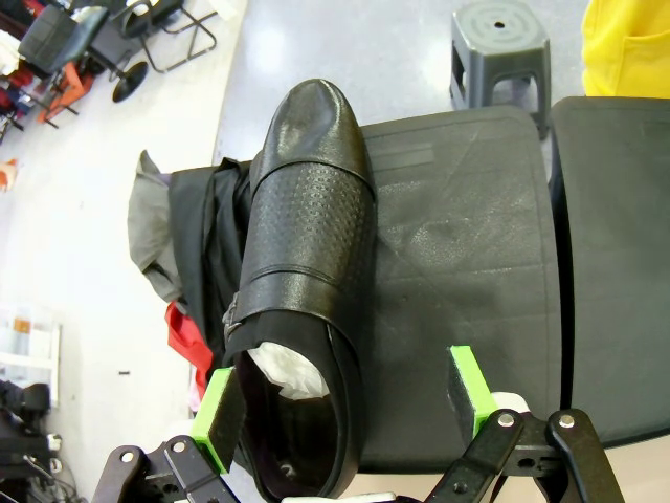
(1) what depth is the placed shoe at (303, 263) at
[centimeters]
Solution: around 19.3 centimeters
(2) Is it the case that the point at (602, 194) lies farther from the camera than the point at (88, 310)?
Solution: no
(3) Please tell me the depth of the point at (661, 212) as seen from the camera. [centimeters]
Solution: around 19.6 centimeters
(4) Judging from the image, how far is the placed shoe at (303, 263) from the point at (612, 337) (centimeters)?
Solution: around 21.3 centimeters
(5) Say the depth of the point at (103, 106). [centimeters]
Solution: around 234.1 centimeters
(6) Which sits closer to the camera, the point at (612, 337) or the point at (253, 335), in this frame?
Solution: the point at (253, 335)
